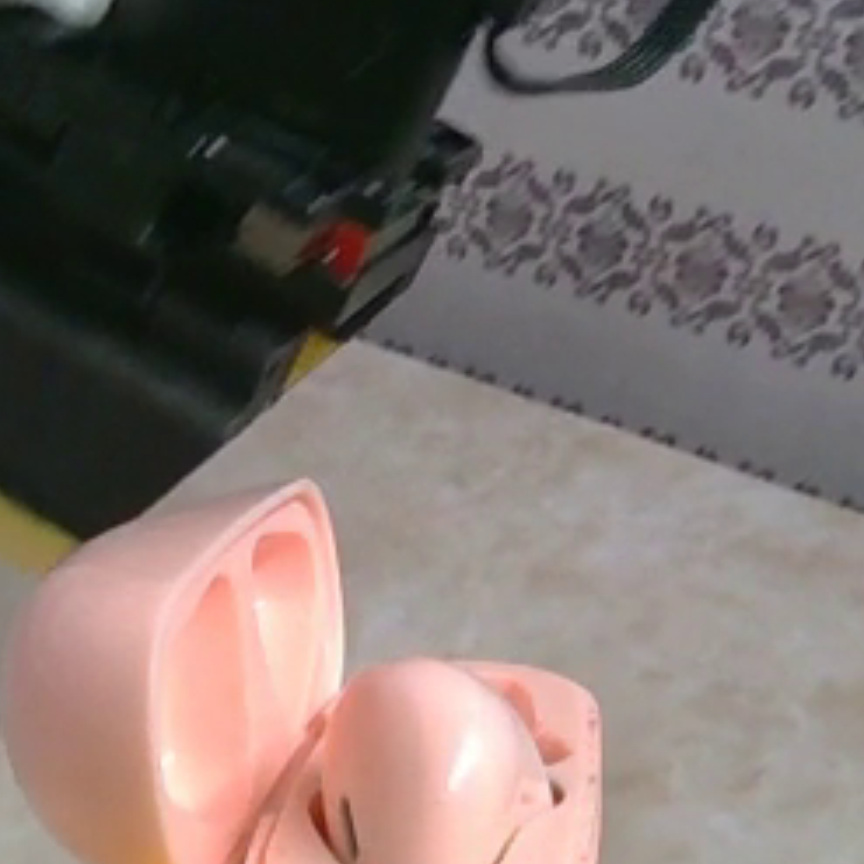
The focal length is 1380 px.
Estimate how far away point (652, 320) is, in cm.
78.5
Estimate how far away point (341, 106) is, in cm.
21.4
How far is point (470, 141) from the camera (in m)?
0.271
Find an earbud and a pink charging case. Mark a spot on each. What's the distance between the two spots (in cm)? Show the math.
Earbud: at (432, 771), depth ≈ 7.7 cm
Pink charging case: at (176, 655), depth ≈ 8.1 cm
Gap in the image plane ≈ 1.6 cm
Depth gap = 8.1 − 7.7 = 0.4 cm
Straight-line distance = √(gap in the image plane² + depth gap²) = √(1.6² + 0.4²) = 1.6 cm
